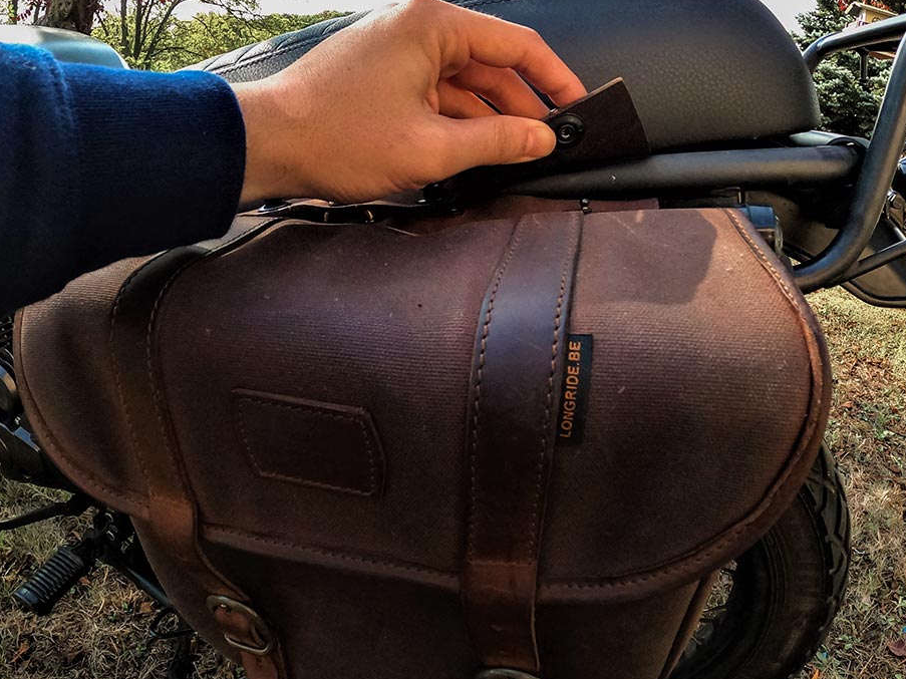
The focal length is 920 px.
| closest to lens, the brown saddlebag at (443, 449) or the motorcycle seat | brown saddlebag |
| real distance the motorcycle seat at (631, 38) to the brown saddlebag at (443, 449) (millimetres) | 271 |
